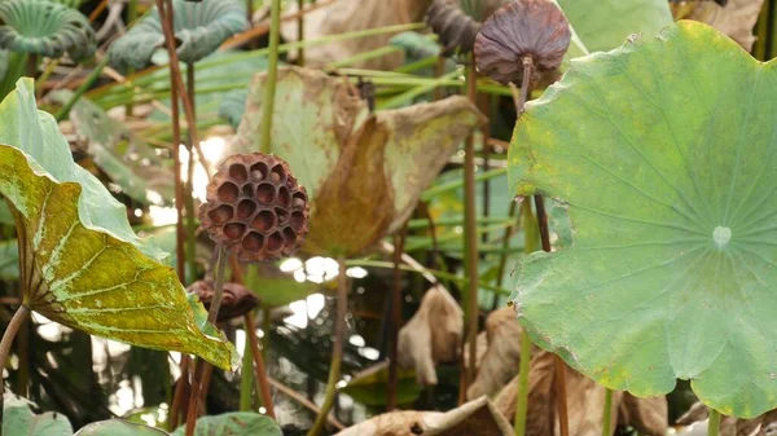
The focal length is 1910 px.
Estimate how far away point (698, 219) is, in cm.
163.5
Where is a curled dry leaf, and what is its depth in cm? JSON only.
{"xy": [355, 153], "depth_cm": 205.5}
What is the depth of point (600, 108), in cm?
163.4
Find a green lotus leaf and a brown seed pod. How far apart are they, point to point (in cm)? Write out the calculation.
Green lotus leaf: at (657, 220), depth ≈ 163.3 cm
Brown seed pod: at (255, 207), depth ≈ 151.7 cm
Gap across the image ≈ 33.6 cm
Depth gap = 163.3 - 151.7 = 11.6 cm
Total distance = sqrt(gap across the image^2 + depth gap^2) = sqrt(33.6^2 + 11.6^2) = 35.5 cm
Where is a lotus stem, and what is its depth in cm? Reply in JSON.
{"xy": [472, 230], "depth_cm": 216.8}
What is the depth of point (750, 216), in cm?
163.4
